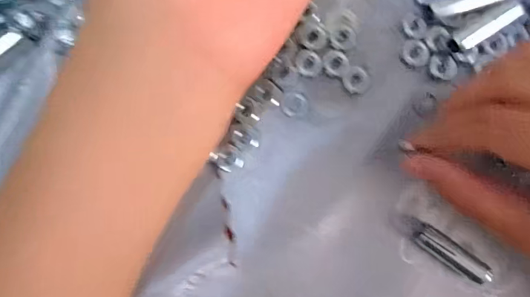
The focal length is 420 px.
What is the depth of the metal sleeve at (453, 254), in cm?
21.6
